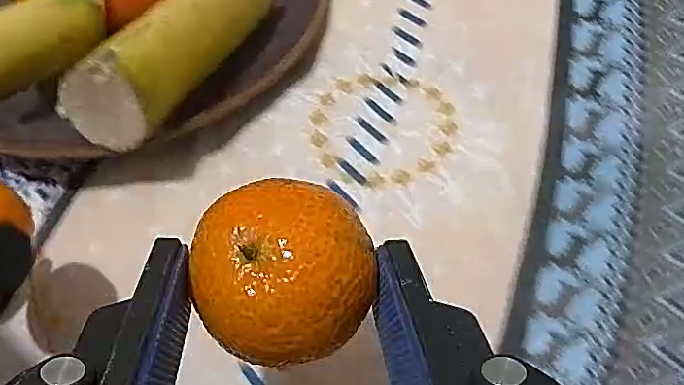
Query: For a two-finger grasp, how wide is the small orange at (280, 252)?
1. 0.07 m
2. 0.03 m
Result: 2. 0.03 m
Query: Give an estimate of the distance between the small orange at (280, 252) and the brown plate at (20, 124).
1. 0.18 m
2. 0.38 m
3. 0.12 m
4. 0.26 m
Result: 1. 0.18 m
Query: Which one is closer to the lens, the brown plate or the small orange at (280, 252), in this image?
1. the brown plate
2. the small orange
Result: 2. the small orange
